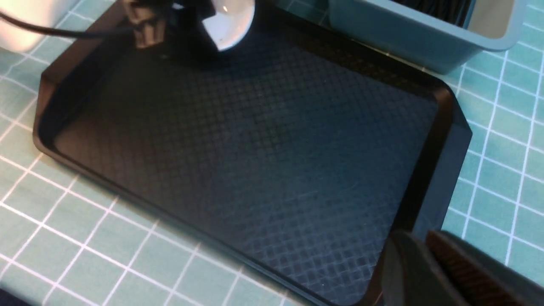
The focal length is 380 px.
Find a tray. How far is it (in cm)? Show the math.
Location: (286, 143)
Endpoints: (104, 40), (439, 227)
Size in the image = √((439 - 104)² + (227 - 40)²) = 384 px
Real size ≈ 41.3 cm
Distance from the camera = focal length × real size / size in the image = 380 × 41.3 / 384 = 40.9 cm
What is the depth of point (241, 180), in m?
0.407
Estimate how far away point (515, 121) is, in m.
0.478
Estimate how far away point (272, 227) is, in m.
0.388
